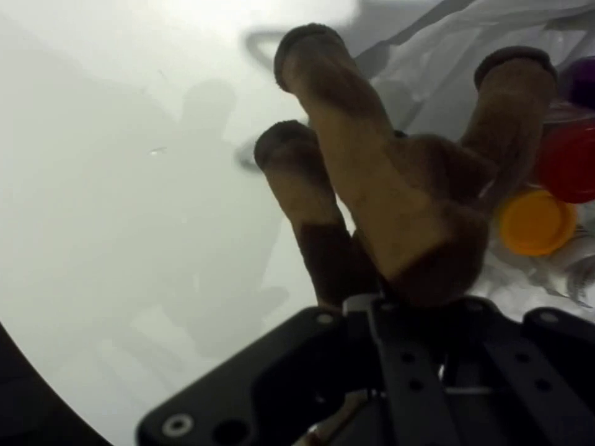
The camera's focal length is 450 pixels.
How much distance separates the camera from the spot at pixel 129,300? (in centimetres) No need to be exact.
42

The spot at pixel 124,65 is less than 20 cm from camera, true?
Nope

dist the spot at pixel 171,59 to the spot at pixel 109,35? (in centimetres) No need to be exact.
4

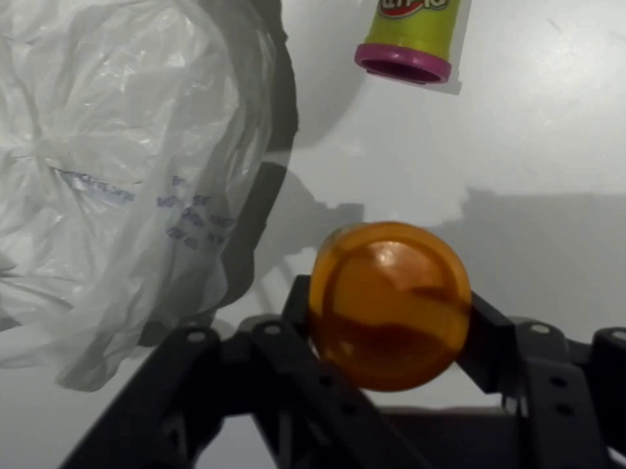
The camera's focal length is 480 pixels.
How much distance separates the camera from the spot at pixel 535,393? (in centimetres) No need to be exact.
9

The spot at pixel 280,76 is less than 60 cm from camera, true?
Yep

dist the spot at pixel 447,122 to the spot at pixel 42,31? (in centimetres) No need to be exact.
26

